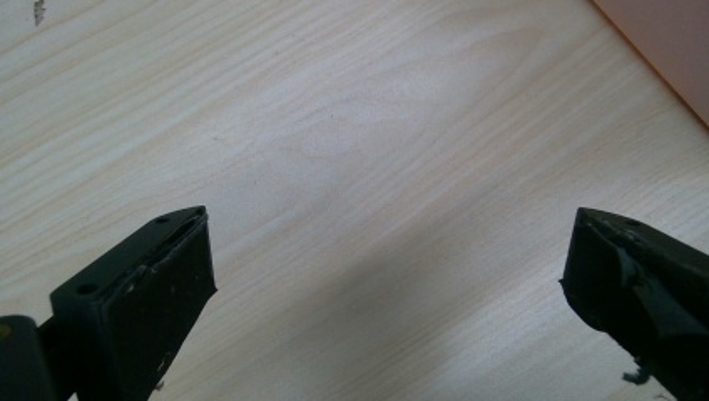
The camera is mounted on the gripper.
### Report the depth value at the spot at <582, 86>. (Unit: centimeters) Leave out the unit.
15.2

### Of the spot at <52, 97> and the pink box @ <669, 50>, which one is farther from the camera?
spot at <52, 97>

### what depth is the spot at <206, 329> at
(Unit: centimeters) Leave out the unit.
14.7

